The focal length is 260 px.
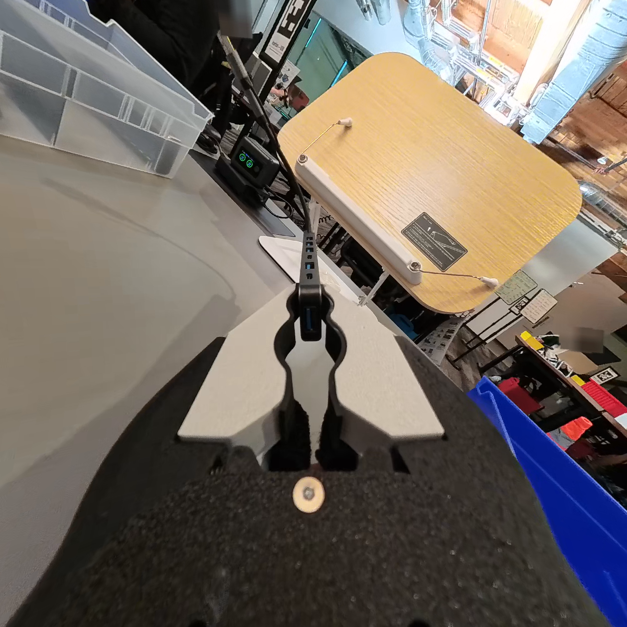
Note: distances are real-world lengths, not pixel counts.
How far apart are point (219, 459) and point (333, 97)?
44.9 centimetres

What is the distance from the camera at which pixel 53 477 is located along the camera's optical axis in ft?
0.354

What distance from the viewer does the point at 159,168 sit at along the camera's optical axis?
34.7 centimetres

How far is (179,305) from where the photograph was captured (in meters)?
0.216

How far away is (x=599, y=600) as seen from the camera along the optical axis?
23.0 cm

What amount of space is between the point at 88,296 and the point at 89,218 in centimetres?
9.3

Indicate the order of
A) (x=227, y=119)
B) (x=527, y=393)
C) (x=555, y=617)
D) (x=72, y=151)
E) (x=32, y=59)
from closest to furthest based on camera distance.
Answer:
1. (x=555, y=617)
2. (x=32, y=59)
3. (x=72, y=151)
4. (x=227, y=119)
5. (x=527, y=393)

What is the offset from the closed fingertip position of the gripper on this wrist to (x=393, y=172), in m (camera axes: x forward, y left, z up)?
(0.180, -0.102, 0.163)

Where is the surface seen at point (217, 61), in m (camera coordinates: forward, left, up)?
(1.009, 0.369, 0.965)

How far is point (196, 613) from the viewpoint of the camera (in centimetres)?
3.7

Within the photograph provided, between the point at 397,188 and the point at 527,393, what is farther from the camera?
the point at 527,393

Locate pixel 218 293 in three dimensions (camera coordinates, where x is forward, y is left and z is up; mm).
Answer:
(260, 94, 20)

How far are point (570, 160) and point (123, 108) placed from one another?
6.150 meters

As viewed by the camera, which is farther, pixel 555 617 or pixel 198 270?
pixel 198 270

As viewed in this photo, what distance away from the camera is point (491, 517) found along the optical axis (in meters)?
0.050

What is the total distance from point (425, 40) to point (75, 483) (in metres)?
5.741

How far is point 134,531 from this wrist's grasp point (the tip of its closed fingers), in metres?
0.123

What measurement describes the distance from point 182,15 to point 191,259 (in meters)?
1.092

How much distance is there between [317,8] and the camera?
4671 mm

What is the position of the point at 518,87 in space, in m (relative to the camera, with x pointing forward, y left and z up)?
(3.400, -2.649, 2.927)

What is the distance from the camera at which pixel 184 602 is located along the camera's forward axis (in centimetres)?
3.8

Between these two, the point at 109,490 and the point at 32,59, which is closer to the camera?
the point at 109,490

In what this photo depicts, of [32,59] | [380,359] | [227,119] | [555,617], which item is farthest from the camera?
[227,119]

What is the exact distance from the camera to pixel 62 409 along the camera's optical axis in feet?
0.410

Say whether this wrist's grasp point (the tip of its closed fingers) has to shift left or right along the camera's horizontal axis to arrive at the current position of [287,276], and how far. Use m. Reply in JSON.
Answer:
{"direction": "left", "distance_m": 0.038}

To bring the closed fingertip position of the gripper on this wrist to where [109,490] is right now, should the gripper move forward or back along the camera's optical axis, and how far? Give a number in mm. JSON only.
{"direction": "back", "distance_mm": 99}

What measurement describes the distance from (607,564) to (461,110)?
0.504 metres
